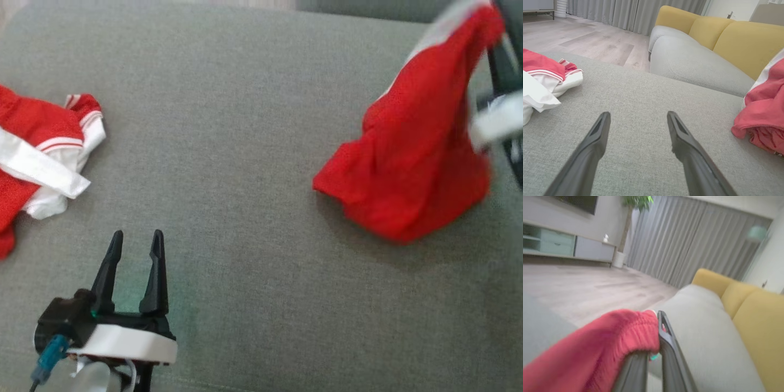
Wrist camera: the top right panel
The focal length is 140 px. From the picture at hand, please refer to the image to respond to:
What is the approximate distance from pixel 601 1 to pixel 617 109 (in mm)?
3798

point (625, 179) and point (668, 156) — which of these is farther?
point (668, 156)

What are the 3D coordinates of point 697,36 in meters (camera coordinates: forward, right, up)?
(2.159, 0.625, 0.886)

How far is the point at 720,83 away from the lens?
0.640 metres

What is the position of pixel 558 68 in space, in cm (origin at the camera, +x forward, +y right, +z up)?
(21.8, -15.4, 4.8)

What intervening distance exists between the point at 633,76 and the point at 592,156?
30.2cm

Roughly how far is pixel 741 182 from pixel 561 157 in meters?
0.214

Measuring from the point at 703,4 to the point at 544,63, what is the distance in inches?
151.65

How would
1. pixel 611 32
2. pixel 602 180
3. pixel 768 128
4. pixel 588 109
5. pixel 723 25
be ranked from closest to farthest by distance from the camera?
pixel 602 180 < pixel 588 109 < pixel 768 128 < pixel 723 25 < pixel 611 32

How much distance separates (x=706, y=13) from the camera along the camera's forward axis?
3045 mm

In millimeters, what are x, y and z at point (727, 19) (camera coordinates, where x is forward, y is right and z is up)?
(1605, 781, 825)

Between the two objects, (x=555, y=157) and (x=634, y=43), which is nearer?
(x=555, y=157)

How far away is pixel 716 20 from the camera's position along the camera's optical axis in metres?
1.774

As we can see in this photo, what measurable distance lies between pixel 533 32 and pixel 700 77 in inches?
76.61

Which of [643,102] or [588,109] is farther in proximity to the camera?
[643,102]

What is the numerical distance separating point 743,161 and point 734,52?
1.248 meters

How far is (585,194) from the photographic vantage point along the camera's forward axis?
57 mm

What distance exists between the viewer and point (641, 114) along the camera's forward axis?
231 millimetres

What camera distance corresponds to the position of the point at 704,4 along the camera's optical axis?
327.5 centimetres

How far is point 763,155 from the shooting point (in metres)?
0.232

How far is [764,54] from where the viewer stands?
3.084ft

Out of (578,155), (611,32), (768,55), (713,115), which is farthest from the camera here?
(611,32)

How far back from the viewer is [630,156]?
163mm
